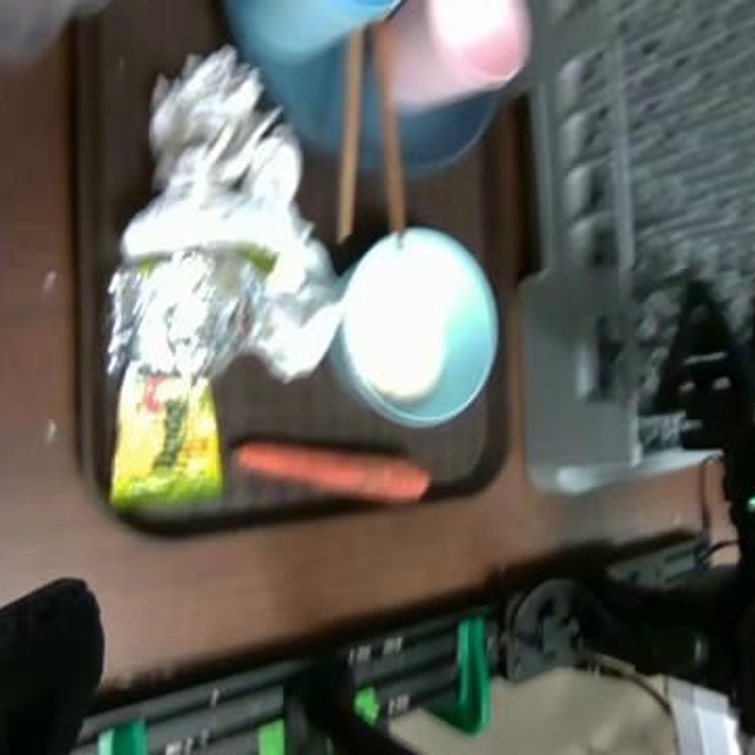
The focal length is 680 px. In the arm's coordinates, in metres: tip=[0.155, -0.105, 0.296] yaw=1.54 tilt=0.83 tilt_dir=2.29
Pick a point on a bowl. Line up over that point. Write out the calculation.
Bowl: pixel (414, 282)
Spot straight below the gripper: (27, 479)
Offset right in the picture ≈ 0.218 m
Offset up in the picture ≈ 0.126 m
Picture right, in the arm's axes = (cos(yaw), sin(yaw)) = (cos(1.54), sin(1.54)) = (0.031, 1.000)
Picture up, in the arm's axes = (-sin(yaw), cos(yaw)) = (-1.000, 0.031)
Move = offset right × picture right + offset up × picture up = 0.218 × (0.031, 1.000) + 0.126 × (-1.000, 0.031) = (-0.119, 0.222) m
Goal = tip + move = (0.155, -0.105) + (-0.119, 0.222) = (0.036, 0.117) m
Distance to move = √((-0.119)² + 0.222²) = 0.252 m
Lined up before moving (within 0.02 m)? 0.252 ≥ 0.02, so no
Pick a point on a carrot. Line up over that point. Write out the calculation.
Carrot: pixel (378, 479)
Spot straight below the gripper: (27, 479)
Offset right in the picture ≈ 0.188 m
Offset up in the picture ≈ -0.004 m
Picture right, in the arm's axes = (cos(yaw), sin(yaw)) = (cos(1.54), sin(1.54)) = (0.031, 1.000)
Picture up, in the arm's axes = (-sin(yaw), cos(yaw)) = (-1.000, 0.031)
Move = offset right × picture right + offset up × picture up = 0.188 × (0.031, 1.000) + (-0.004) × (-1.000, 0.031) = (0.010, 0.188) m
Goal = tip + move = (0.155, -0.105) + (0.010, 0.188) = (0.165, 0.083) m
Distance to move = √(0.010² + 0.188²) = 0.188 m
Lined up before moving (within 0.02 m)? 0.188 ≥ 0.02, so no
